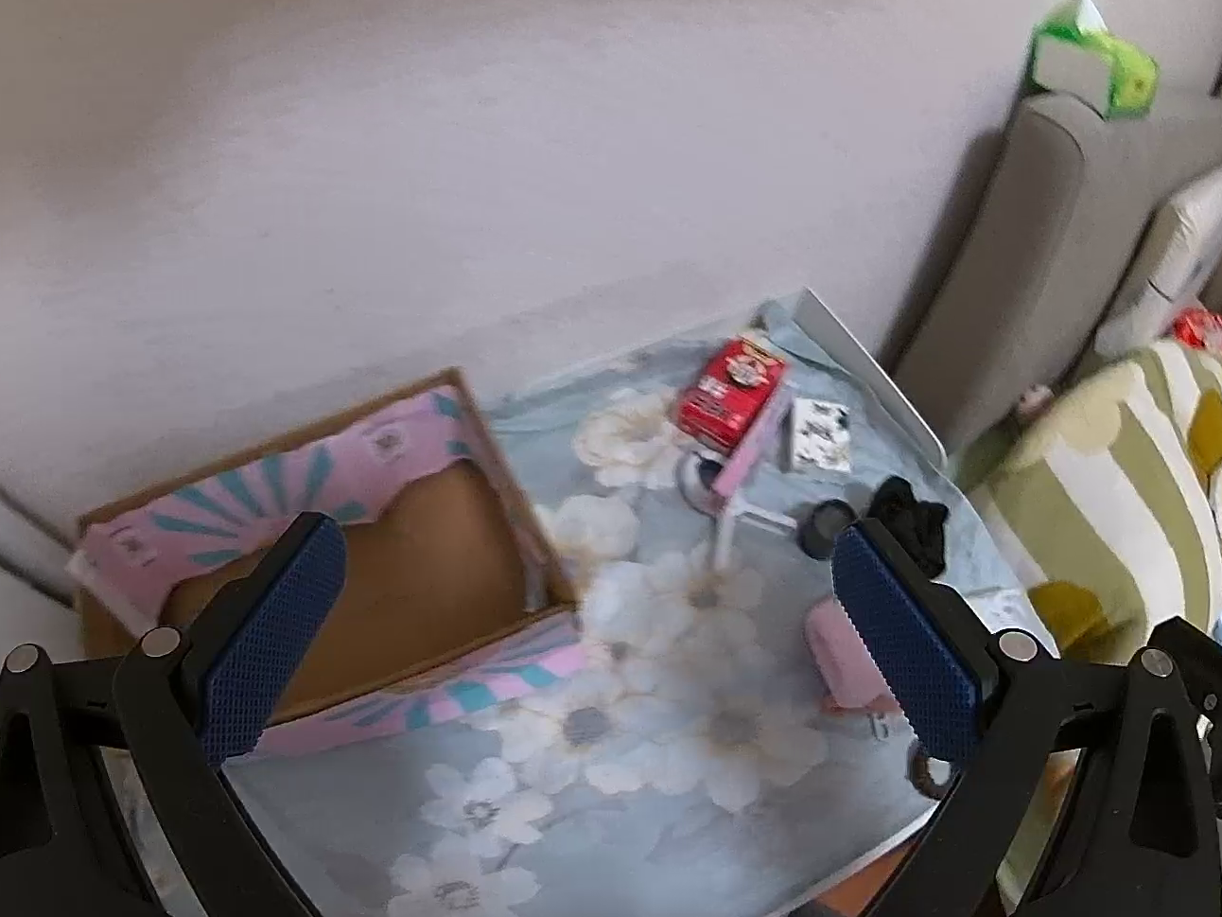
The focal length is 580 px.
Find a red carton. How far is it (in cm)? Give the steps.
Position in the image: (720, 405)
Edges: (702, 373), (758, 413)
Apparent span = √((758 − 702)² + (413 − 373)²) = 69 px
Physical span ≈ 5.3 cm
Distance from the camera = focal length × physical span / apparent span = 580 × 5.3 / 69 = 44.6 cm
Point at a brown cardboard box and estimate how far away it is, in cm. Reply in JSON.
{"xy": [441, 576], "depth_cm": 37.2}
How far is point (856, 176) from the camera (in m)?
0.37
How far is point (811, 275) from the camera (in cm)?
43.5
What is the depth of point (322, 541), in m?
0.10
